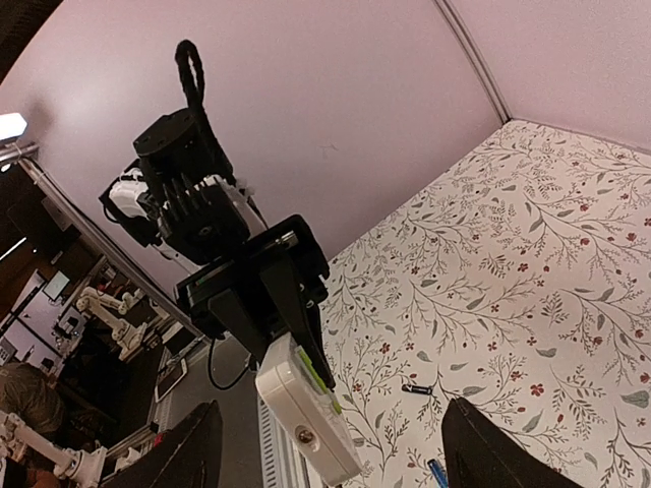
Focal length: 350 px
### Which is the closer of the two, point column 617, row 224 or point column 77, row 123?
The closer one is point column 617, row 224.

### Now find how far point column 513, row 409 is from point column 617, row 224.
Roughly 30.8 cm in a straight line.

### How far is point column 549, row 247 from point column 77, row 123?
They're about 98.0 cm apart.

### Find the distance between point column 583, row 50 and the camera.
Point column 583, row 50 sits about 42.8 cm away.

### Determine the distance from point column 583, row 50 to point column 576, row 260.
Around 37.7 cm, point to point.

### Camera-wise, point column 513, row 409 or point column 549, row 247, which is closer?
Pretty sure it's point column 513, row 409.

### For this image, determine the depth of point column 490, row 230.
It's roughly 56.6 cm from the lens.

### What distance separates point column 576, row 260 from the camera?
It's roughly 40.3 cm from the lens.

